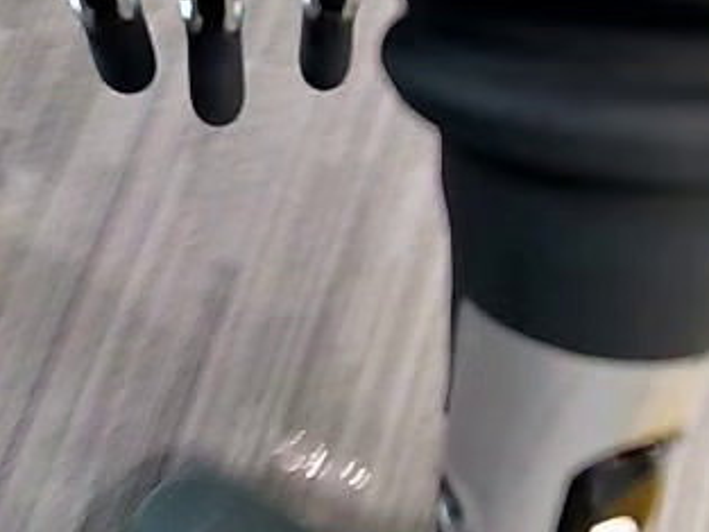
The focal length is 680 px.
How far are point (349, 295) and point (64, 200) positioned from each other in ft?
0.90

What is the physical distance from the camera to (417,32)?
0.316 feet

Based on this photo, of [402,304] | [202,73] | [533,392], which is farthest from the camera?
[402,304]

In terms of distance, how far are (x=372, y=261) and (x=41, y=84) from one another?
33.7cm

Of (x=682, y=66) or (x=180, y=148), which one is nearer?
(x=682, y=66)

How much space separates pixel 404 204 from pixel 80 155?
318mm

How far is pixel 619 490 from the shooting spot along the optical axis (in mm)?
147

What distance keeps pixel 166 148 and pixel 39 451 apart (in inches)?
10.21

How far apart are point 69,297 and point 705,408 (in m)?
0.81

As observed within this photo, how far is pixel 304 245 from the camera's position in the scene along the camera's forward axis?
63.4 centimetres

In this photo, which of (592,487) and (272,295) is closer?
(592,487)

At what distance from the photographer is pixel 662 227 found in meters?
0.10

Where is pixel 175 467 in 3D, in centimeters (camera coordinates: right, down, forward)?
(-14.8, 16.6, 56.7)

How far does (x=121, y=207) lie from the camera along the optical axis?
0.54 metres

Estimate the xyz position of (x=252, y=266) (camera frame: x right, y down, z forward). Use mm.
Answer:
(-91, -1, 605)

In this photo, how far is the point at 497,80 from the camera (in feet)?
0.31

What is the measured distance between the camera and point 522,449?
0.459 feet

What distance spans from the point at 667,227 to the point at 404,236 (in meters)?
0.59

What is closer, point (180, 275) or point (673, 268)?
point (673, 268)

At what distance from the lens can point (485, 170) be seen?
10.7cm

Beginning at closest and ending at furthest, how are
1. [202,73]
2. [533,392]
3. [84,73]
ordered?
[533,392], [202,73], [84,73]

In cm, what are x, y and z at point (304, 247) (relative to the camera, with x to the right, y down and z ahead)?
(-4.6, -1.8, 63.3)

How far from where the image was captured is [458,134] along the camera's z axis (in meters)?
0.10
